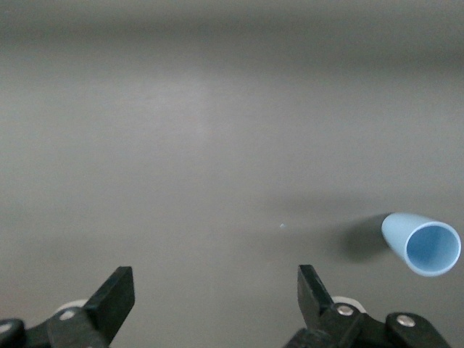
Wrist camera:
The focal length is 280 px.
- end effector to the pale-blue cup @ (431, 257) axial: 27 centimetres.
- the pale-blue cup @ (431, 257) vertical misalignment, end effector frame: 9 centimetres down.
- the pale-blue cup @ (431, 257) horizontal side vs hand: Right.
